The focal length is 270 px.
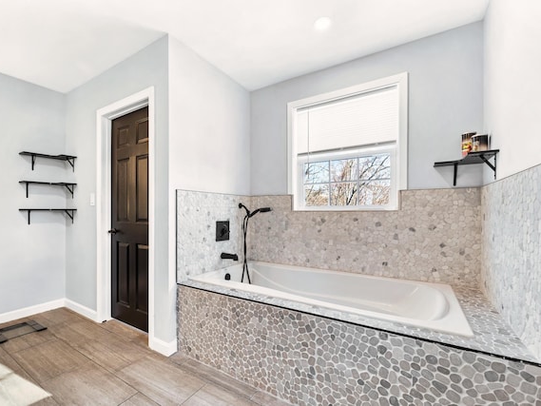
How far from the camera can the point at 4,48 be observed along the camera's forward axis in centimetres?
221

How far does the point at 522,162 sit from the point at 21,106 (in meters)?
4.18

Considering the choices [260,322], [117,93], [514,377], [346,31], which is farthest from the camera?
[117,93]

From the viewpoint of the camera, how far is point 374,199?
245 cm

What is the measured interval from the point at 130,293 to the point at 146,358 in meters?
0.76

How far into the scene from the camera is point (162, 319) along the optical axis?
209 centimetres

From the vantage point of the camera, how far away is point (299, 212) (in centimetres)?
270

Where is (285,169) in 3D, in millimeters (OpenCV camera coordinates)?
(153, -351, 2795)

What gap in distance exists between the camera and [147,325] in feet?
7.85

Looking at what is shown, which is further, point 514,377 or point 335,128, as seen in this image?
point 335,128

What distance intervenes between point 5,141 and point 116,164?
113cm

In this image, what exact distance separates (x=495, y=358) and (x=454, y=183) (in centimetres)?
134

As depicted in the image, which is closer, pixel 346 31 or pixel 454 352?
pixel 454 352

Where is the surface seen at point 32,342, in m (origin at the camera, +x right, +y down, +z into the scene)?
(-2.01, 1.18, 2.16)

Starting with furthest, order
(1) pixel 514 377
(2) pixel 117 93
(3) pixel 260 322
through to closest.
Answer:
1. (2) pixel 117 93
2. (3) pixel 260 322
3. (1) pixel 514 377

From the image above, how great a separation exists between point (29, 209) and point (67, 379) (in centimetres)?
191

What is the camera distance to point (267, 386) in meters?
1.64

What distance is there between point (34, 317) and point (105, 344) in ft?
3.95

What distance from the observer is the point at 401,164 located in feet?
7.40

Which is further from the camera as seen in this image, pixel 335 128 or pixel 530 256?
pixel 335 128

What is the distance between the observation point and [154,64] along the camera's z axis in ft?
7.16

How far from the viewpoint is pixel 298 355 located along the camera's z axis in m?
1.53

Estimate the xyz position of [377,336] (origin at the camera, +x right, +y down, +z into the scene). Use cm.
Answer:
(52, 65, 131)
